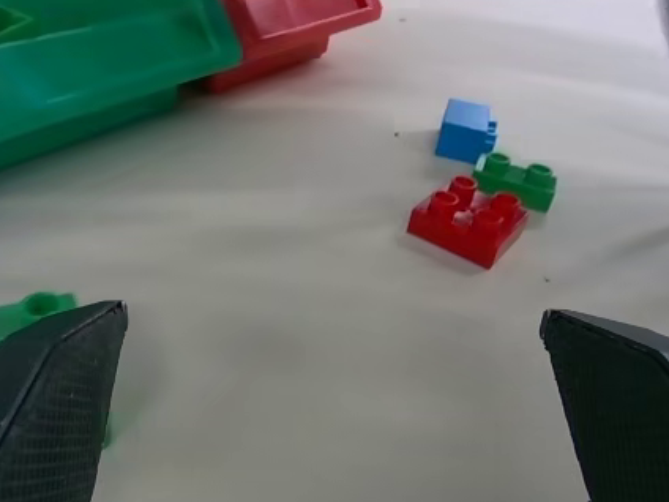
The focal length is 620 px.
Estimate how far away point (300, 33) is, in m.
0.291
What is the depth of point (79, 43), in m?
0.209
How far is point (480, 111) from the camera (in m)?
0.283
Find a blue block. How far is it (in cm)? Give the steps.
Pixel: (467, 136)
Edge pixels: (442, 126), (496, 138)
Span in pixels = sqrt((496 - 442)^2 + (138 - 126)^2) = 55 px
Physical span: about 2.4 cm
Distance = focal length * physical span / span in pixels = 620 * 2.4 / 55 = 27.1 cm
